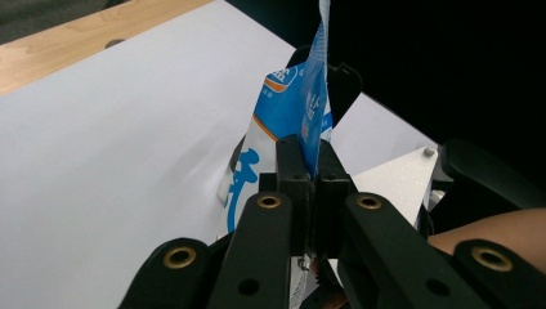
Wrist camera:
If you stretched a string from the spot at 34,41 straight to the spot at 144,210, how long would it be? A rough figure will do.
29 centimeters

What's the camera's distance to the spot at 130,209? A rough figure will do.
28 centimeters

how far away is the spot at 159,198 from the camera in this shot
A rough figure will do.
29 centimeters

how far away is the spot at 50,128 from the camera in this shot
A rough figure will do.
29 centimeters

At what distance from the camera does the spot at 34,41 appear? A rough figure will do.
37 centimeters

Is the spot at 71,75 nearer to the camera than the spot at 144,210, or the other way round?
the spot at 144,210

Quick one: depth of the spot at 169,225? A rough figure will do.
28 centimeters

